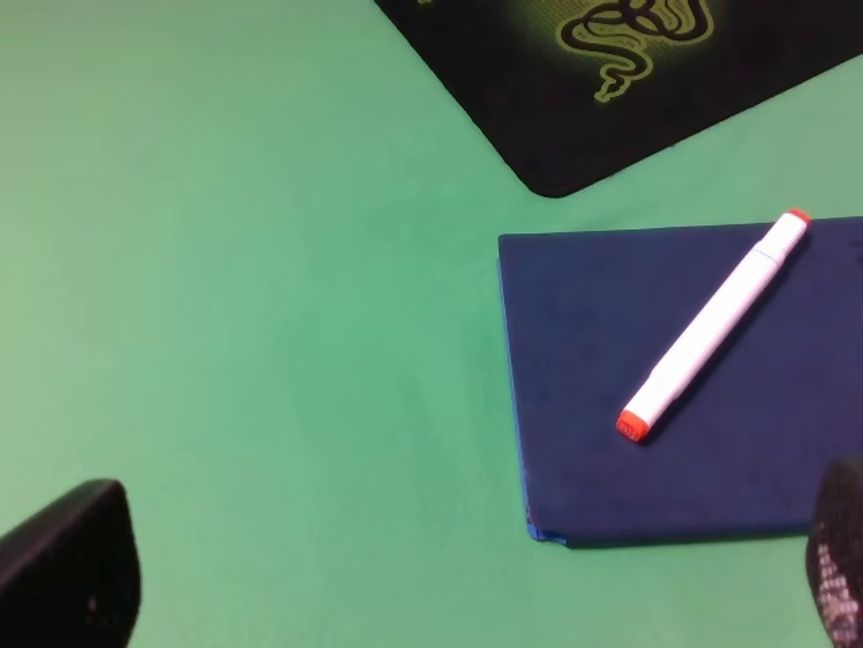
> For the pen, is its width over 3 centimetres?
Nope
